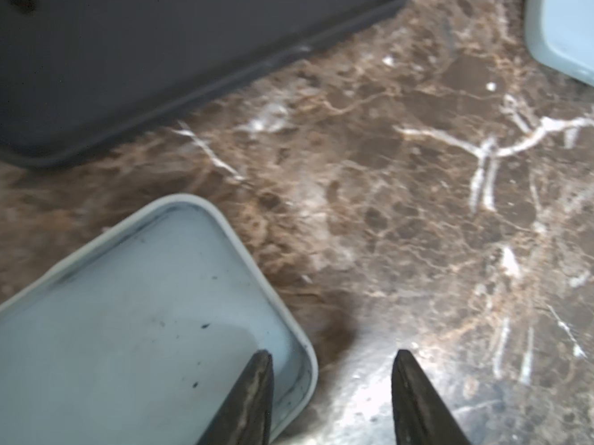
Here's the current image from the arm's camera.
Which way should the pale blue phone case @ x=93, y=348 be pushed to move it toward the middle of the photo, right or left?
Right.
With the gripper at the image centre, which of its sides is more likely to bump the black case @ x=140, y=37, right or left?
Left.
